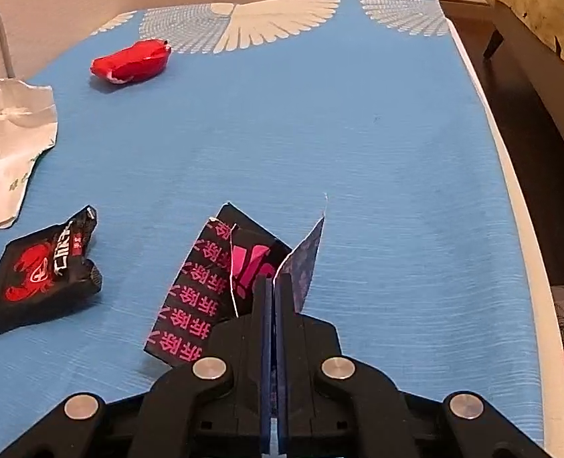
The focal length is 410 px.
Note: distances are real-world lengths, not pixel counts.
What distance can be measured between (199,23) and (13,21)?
0.229 m

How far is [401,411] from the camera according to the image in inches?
2.67

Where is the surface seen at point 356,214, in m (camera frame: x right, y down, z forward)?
(0.039, -0.007, 0.210)

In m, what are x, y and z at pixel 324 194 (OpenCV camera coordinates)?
(0.023, -0.019, 0.224)

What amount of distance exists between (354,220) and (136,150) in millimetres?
164

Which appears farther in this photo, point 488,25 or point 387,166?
point 488,25

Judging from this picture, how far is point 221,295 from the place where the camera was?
0.138 m

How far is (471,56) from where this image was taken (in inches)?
42.25

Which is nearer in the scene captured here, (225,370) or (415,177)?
(225,370)

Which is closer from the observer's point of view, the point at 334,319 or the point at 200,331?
the point at 200,331

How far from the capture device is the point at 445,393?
0.452ft

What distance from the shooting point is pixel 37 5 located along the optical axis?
1.216 ft

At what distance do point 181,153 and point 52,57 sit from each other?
312 millimetres

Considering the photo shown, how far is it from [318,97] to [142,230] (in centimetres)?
16.5

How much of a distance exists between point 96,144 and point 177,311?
207 mm

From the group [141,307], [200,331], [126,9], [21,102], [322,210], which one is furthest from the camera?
[126,9]

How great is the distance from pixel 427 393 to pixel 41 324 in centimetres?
17.9

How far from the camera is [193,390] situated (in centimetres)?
7.4

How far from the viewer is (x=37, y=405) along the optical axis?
0.147 meters

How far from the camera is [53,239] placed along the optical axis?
0.209 metres

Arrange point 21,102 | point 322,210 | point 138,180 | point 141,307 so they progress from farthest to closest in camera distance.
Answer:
1. point 21,102
2. point 138,180
3. point 322,210
4. point 141,307

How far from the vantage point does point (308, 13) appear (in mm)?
432

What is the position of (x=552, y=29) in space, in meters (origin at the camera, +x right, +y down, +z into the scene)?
(0.482, -0.335, 0.545)
